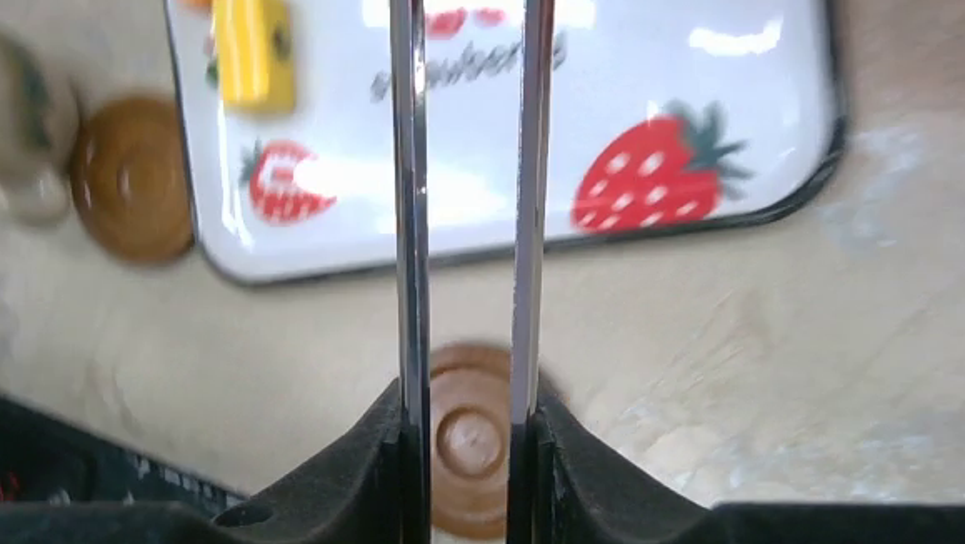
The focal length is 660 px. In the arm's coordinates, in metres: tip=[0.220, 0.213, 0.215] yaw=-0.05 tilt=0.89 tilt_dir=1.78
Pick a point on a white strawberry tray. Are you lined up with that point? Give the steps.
White strawberry tray: at (699, 112)
Spot straight below the gripper: (592, 336)
Offset right in the image: about 0.053 m
Offset up in the image: about 0.111 m
Image right, in the arm's axes = (cos(yaw), sin(yaw)) = (cos(-0.05), sin(-0.05)) = (0.999, -0.050)
Image up, in the arm's axes = (-sin(yaw), cos(yaw)) = (0.050, 0.999)
Move = offset right * image right + offset up * image up = 0.053 * (0.999, -0.050) + 0.111 * (0.050, 0.999) = (0.058, 0.108) m
New position = tip + move = (0.220, 0.213) + (0.058, 0.108) = (0.278, 0.321) m
Length of the move = sqrt(0.058^2 + 0.108^2) = 0.123 m
Lined up (within 0.02 m)? 0.123 >= 0.02, so no
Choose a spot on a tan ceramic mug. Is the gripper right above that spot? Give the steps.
Tan ceramic mug: at (2, 109)
Spot straight below the gripper: (592, 336)
Offset right in the image: about -0.320 m
Offset up in the image: about 0.129 m
Image right, in the arm's axes = (cos(yaw), sin(yaw)) = (cos(-0.05), sin(-0.05)) = (0.999, -0.050)
Image up, in the arm's axes = (-sin(yaw), cos(yaw)) = (0.050, 0.999)
Move = offset right * image right + offset up * image up = -0.320 * (0.999, -0.050) + 0.129 * (0.050, 0.999) = (-0.313, 0.145) m
New position = tip + move = (0.220, 0.213) + (-0.313, 0.145) = (-0.093, 0.358) m
Length of the move = sqrt((-0.313)^2 + 0.145^2) = 0.345 m
Lined up (within 0.02 m)? 0.345 >= 0.02, so no
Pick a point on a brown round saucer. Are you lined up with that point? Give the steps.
Brown round saucer: at (127, 176)
Spot straight below the gripper: (592, 336)
Offset right in the image: about -0.295 m
Offset up in the image: about 0.100 m
Image right, in the arm's axes = (cos(yaw), sin(yaw)) = (cos(-0.05), sin(-0.05)) = (0.999, -0.050)
Image up, in the arm's axes = (-sin(yaw), cos(yaw)) = (0.050, 0.999)
Move = offset right * image right + offset up * image up = -0.295 * (0.999, -0.050) + 0.100 * (0.050, 0.999) = (-0.290, 0.115) m
New position = tip + move = (0.220, 0.213) + (-0.290, 0.115) = (-0.070, 0.328) m
Length of the move = sqrt((-0.290)^2 + 0.115^2) = 0.312 m
Lined up (within 0.02 m)? 0.312 >= 0.02, so no
